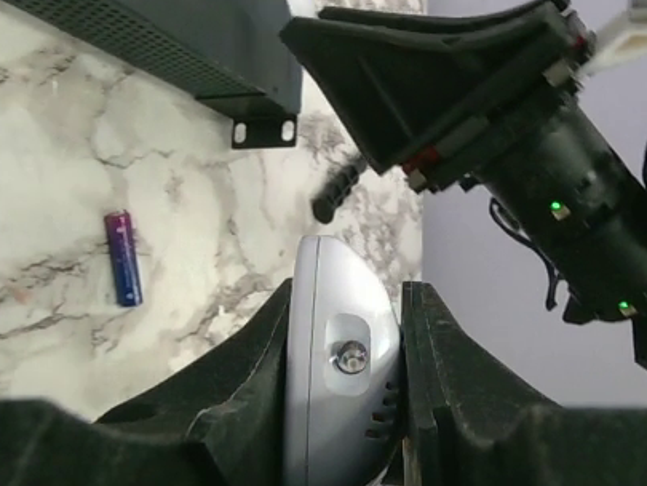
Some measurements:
As far as I can tell, the purple-blue battery at pixel (123, 259) is 0.29m from the camera.
In camera coordinates, the surface at (299, 282) has a depth of 0.11m.
The surface at (114, 71) lies at roughly 0.29m from the camera.
